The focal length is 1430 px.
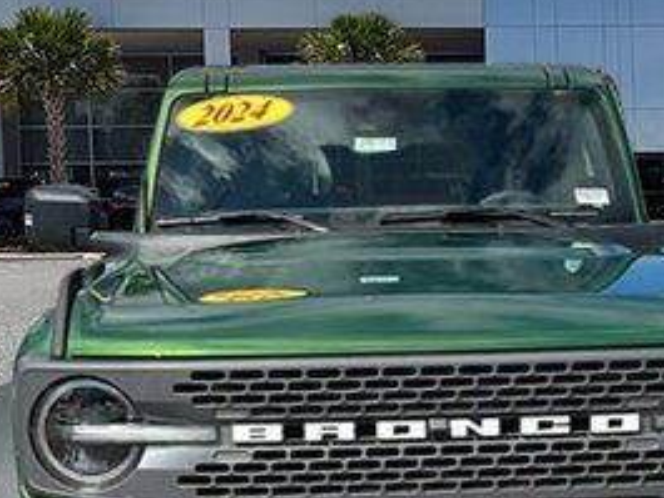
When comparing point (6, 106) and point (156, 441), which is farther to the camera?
point (6, 106)

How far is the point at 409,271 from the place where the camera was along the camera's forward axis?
12.1 feet

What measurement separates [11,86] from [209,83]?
2887cm

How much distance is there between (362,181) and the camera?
15.7 ft

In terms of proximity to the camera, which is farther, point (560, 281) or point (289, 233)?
point (289, 233)

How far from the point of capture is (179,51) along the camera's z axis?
4234cm

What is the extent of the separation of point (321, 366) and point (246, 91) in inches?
82.9

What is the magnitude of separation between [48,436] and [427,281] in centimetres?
99

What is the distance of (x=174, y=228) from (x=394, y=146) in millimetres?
799

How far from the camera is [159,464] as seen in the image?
3.17 metres

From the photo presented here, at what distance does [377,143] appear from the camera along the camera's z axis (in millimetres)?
4879

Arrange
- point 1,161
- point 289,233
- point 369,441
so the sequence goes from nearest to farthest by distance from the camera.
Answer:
point 369,441 < point 289,233 < point 1,161

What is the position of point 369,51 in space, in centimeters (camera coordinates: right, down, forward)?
(88, -457, 3326)

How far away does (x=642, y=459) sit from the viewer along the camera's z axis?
10.4ft

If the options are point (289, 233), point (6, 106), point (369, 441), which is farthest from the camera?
point (6, 106)

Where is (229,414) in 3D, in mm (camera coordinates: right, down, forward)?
(-227, 366, 3172)

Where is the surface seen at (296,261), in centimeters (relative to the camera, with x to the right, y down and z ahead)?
(-10, 4, 398)

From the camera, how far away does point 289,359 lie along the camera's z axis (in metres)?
3.17

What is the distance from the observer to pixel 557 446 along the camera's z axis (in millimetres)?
3169

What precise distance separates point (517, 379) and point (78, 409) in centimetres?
100

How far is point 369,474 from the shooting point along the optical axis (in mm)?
3155

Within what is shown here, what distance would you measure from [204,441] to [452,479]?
0.56m

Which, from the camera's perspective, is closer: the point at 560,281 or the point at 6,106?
the point at 560,281
